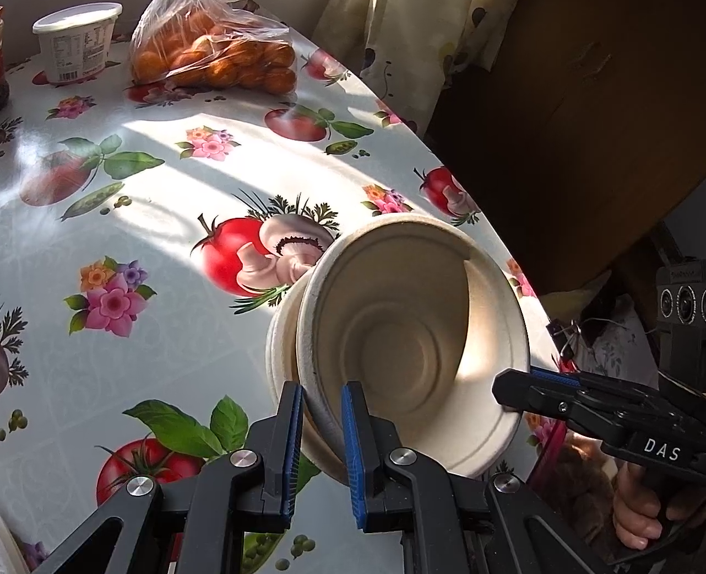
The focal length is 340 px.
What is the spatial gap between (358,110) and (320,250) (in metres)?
0.244

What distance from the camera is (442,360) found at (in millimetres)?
192

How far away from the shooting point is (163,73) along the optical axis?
277 millimetres

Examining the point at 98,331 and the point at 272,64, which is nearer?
the point at 98,331

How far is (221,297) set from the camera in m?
0.199

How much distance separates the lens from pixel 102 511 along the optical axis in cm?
4.7

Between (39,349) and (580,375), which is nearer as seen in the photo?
(39,349)

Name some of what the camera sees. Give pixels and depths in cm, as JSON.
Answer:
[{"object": "beige moulded-fibre bowl", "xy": [409, 344], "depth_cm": 19.2}, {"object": "glossy fruit-print cloth", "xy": [63, 245], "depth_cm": 16.4}]

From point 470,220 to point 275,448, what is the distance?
1.120ft

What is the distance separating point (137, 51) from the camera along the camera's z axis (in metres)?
0.243

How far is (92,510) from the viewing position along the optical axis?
0.103 metres

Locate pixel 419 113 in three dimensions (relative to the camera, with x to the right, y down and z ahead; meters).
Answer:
(0.127, -0.317, 0.555)

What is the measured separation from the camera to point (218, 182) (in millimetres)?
248

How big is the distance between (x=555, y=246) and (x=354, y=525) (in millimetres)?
965

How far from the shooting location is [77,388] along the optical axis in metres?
0.132

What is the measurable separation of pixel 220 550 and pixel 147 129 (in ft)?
1.074

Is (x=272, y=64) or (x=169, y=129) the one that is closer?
(x=169, y=129)

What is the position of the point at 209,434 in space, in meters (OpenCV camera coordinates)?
(-0.075, 0.078, 0.155)
